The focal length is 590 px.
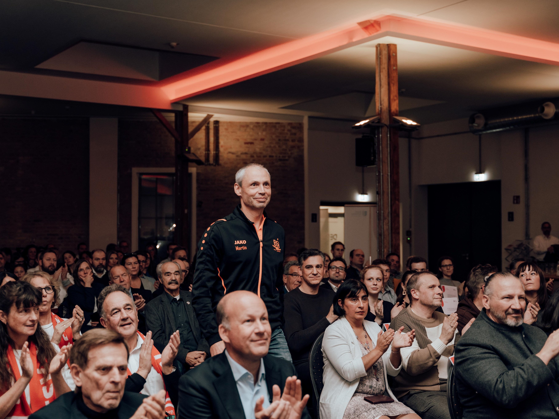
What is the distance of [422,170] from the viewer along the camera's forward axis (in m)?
13.0

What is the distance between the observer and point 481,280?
3.84 m

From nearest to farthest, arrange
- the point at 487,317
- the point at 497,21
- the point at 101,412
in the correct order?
the point at 101,412 < the point at 487,317 < the point at 497,21

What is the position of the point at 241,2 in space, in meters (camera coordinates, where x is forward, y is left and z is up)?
(5.78, 0.37, 2.02)

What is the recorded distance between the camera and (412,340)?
297 centimetres

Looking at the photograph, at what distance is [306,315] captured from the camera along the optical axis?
386 centimetres

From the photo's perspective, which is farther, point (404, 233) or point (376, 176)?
point (404, 233)

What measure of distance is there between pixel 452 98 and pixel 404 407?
7657 mm

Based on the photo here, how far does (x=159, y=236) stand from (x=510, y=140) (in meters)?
6.92

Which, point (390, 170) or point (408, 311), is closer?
point (408, 311)

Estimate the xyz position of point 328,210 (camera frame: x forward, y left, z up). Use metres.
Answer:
(12.19, -1.00, -0.01)

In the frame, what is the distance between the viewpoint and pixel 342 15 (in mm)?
6174

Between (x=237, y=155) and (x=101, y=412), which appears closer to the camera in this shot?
(x=101, y=412)

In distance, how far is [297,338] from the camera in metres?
3.58

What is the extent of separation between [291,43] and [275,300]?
17.2ft

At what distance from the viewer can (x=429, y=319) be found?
358 centimetres

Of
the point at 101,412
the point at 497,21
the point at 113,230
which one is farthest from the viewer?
the point at 113,230

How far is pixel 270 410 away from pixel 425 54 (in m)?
6.14

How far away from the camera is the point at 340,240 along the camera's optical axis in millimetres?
12144

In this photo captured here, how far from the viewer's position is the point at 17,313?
2.50m

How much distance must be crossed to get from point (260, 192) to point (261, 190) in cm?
2

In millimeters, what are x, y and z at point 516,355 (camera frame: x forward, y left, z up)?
(2451, -975, -599)

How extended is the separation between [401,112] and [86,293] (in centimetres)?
770
